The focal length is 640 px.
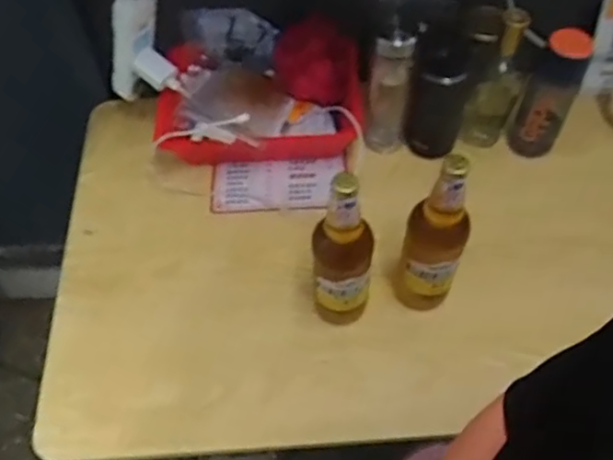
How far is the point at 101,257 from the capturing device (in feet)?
2.892

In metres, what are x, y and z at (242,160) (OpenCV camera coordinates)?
(-0.093, -0.101, 0.928)

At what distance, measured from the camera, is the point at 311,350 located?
813 millimetres

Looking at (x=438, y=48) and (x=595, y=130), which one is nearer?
(x=438, y=48)

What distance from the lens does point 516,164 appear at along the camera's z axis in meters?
0.914

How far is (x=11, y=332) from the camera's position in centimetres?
149.0

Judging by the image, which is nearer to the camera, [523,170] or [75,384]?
[75,384]

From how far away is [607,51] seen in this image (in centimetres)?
100.6

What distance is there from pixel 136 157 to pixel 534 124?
0.580 metres

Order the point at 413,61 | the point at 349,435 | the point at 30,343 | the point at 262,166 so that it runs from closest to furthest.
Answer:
the point at 349,435, the point at 413,61, the point at 262,166, the point at 30,343

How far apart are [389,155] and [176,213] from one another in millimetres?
328

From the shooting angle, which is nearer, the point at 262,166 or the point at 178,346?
the point at 178,346

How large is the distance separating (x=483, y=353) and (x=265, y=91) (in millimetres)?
500

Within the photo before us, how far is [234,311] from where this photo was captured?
0.843m

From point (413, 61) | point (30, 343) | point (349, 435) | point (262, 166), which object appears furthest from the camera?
point (30, 343)

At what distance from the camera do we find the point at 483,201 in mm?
898

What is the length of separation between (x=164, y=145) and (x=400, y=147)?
346mm

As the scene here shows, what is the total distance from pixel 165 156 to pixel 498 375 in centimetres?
54.8

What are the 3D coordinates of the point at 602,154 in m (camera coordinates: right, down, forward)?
(0.439, -0.113, 0.949)

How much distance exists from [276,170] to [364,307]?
0.845ft

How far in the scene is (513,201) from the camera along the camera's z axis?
908 mm

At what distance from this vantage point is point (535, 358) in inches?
31.29

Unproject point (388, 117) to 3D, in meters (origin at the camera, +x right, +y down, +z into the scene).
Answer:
(0.124, -0.170, 0.961)
